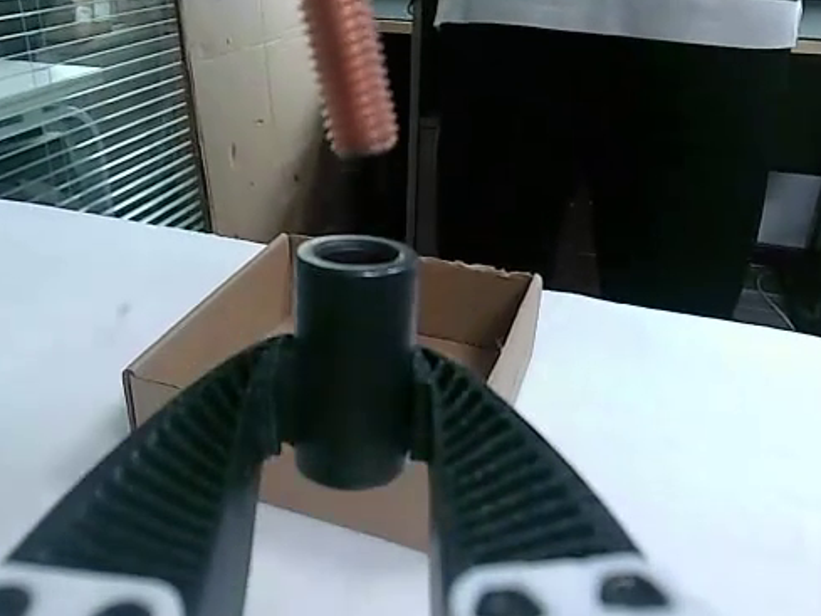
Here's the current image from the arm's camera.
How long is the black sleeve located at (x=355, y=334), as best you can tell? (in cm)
About 4.6 cm.
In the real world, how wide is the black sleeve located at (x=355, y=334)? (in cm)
I'd estimate 2.0 cm.
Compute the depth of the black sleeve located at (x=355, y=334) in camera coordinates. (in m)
I'd estimate 0.128 m.
